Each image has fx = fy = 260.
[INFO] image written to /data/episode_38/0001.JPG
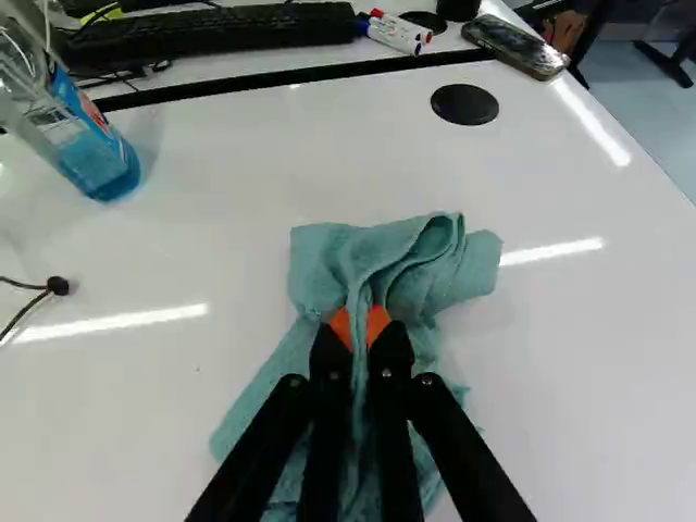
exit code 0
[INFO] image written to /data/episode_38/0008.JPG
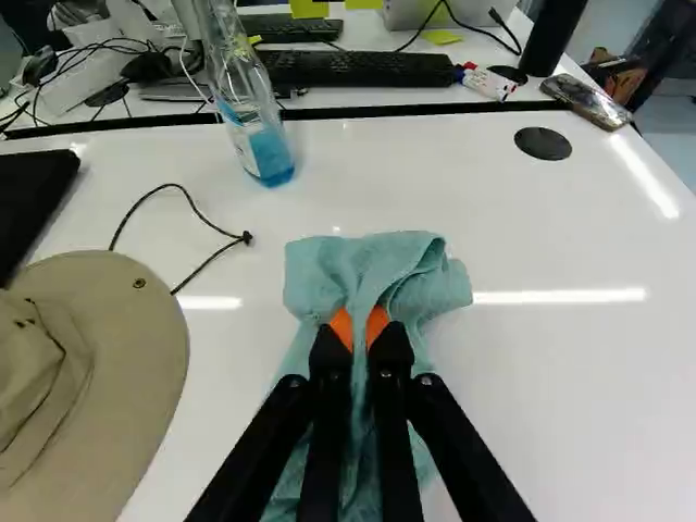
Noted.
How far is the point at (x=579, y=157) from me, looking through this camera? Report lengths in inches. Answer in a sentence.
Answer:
It's 16.2 inches away.
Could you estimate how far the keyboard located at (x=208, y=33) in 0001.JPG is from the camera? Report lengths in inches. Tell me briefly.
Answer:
Somewhere near 14.9 inches.
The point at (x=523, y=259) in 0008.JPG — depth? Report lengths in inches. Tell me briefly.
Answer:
Roughly 12.4 inches.
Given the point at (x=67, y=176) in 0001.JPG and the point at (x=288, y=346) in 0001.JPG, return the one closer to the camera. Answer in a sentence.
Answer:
The point at (x=288, y=346) in 0001.JPG is closer to the camera.
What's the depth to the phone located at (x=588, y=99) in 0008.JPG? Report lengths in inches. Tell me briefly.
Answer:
Approximately 18.5 inches.
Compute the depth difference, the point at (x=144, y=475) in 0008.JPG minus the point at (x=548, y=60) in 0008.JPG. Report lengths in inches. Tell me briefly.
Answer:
Roughly -11.9 inches.
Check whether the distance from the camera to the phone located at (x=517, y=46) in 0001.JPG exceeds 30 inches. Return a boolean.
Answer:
false
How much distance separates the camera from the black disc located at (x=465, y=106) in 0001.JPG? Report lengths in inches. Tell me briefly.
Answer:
About 13.5 inches from the camera.
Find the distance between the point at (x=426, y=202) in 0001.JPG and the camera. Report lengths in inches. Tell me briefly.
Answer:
About 10.8 inches.
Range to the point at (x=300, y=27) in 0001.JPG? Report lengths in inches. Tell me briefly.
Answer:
Estimated at 15.3 inches.
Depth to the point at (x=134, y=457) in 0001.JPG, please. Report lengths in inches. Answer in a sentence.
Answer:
Its depth is about 6.9 inches.
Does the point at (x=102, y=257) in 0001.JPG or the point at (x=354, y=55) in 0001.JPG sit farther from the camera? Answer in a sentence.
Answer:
It would be the point at (x=354, y=55) in 0001.JPG.
